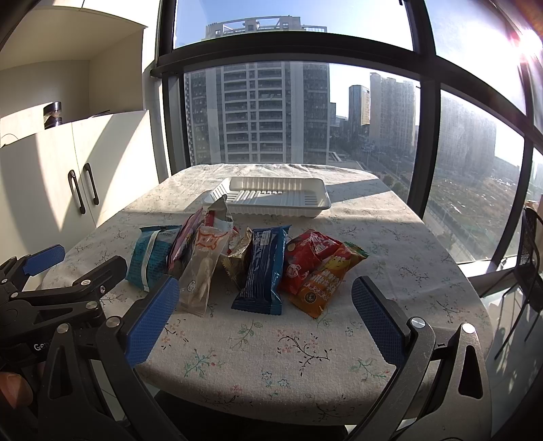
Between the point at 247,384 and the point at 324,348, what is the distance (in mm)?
85

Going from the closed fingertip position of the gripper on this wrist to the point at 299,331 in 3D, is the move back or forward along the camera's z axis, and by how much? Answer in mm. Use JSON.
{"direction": "forward", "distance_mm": 75}

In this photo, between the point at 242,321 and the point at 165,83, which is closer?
the point at 242,321

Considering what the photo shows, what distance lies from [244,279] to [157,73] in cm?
93.2

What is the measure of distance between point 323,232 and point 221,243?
205mm

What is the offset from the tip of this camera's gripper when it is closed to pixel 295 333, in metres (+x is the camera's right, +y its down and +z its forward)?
(0.030, 0.086, 0.072)

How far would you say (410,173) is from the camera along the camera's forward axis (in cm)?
79.6

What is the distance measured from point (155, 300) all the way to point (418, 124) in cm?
104.5

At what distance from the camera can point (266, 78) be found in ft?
2.397

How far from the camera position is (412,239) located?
0.346m

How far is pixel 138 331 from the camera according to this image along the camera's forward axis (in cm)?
6.2

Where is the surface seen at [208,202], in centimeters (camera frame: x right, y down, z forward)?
(-12.8, -3.9, 45.8)

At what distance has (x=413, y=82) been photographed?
1.965 ft

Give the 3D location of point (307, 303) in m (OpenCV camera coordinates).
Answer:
(0.048, 0.098, 0.233)

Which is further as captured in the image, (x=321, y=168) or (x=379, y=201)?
(x=321, y=168)

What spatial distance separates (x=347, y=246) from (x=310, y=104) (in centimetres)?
69.7

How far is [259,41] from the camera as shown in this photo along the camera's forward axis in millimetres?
577

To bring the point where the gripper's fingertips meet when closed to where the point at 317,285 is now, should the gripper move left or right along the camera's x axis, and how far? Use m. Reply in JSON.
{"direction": "right", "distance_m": 0.061}

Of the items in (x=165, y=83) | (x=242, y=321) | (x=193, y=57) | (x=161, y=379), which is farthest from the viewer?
(x=165, y=83)

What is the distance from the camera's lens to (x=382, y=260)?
0.989ft

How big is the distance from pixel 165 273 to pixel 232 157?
2.462ft

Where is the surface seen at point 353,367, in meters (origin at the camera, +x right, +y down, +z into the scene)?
(0.085, 0.145, 0.157)

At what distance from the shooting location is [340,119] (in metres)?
0.762

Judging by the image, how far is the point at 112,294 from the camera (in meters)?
0.236

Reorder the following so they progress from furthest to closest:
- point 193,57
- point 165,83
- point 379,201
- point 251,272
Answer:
point 165,83 → point 193,57 → point 379,201 → point 251,272

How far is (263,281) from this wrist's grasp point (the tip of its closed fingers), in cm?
11.6

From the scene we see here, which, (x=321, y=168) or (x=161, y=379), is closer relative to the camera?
(x=161, y=379)
